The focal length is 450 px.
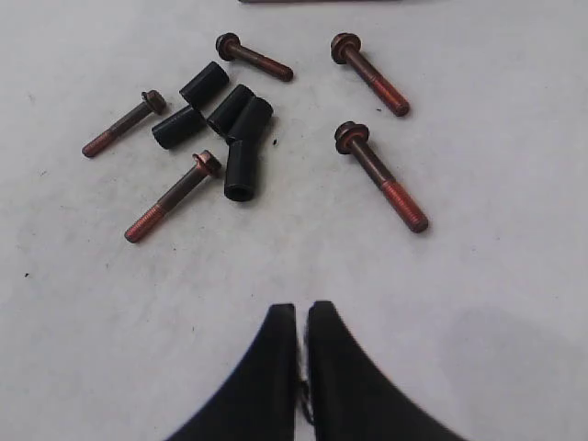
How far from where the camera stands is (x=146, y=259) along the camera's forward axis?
26.2 cm

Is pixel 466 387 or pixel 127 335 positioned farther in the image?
pixel 127 335

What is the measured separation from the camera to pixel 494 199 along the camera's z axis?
0.661 ft

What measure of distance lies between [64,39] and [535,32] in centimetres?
40.3

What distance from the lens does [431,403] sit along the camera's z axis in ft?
0.570

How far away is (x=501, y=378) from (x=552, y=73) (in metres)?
0.145

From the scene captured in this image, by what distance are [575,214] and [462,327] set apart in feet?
0.214

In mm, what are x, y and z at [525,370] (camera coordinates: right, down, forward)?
(84, 63, 167)

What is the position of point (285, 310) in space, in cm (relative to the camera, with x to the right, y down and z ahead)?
(-0.3, 2.7, 11.1)

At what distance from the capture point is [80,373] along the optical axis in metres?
0.241

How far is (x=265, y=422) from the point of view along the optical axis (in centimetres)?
6.9

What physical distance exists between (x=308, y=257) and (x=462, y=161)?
0.088m

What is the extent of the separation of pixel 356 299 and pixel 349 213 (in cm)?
4.5

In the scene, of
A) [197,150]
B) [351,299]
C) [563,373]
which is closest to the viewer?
[563,373]

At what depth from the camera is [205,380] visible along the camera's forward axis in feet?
0.699

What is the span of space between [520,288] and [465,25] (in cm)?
15.1

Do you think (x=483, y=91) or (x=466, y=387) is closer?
(x=466, y=387)

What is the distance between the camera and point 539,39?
0.752 feet

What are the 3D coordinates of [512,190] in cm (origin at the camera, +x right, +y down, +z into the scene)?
(9.5, -0.4, 20.0)

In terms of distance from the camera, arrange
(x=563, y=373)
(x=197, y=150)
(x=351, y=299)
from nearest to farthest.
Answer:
(x=563, y=373), (x=351, y=299), (x=197, y=150)

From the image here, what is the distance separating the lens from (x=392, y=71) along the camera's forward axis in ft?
0.852

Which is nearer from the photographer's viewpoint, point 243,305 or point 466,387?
point 466,387

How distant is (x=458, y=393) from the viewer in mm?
172
